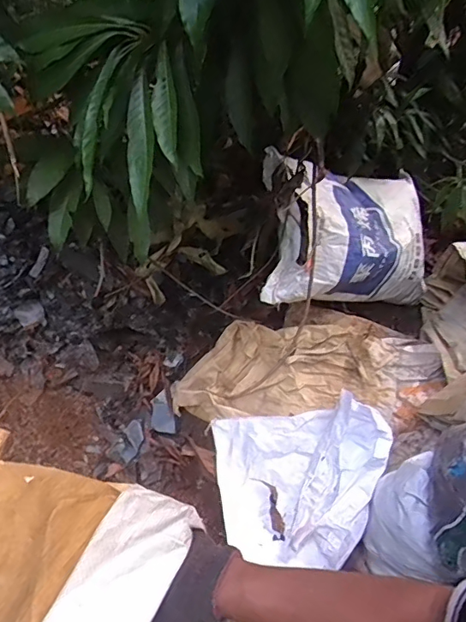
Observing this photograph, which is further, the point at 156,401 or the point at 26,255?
the point at 156,401

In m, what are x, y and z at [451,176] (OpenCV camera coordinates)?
(0.794, -0.490, 1.784)

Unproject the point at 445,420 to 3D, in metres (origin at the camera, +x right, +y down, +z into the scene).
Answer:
(0.542, 0.279, 1.257)

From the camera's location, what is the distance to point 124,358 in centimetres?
156.5

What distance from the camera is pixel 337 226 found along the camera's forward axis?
53.72 inches

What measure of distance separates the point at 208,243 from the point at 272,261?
0.681 feet

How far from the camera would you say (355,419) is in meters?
1.31

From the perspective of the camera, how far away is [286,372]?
1.41m

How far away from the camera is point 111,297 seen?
1426mm

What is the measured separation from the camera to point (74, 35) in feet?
2.85

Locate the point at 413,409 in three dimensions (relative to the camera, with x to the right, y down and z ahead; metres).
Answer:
(0.501, 0.275, 1.365)

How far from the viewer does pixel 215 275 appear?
1.45 m

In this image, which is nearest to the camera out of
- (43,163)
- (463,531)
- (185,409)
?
(463,531)

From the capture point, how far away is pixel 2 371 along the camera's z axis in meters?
1.48

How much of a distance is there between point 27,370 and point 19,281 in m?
0.28

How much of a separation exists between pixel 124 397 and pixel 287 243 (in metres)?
0.69

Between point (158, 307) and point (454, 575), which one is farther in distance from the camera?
point (158, 307)

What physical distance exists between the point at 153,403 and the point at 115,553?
1.00 meters

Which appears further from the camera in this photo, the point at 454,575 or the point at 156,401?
the point at 156,401

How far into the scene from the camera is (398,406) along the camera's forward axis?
140.5cm

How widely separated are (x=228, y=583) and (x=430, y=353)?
1.14m

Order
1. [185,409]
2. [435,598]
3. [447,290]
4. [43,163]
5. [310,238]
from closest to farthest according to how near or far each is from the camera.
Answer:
[435,598] < [43,163] < [310,238] < [185,409] < [447,290]

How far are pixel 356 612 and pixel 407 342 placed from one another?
1151mm
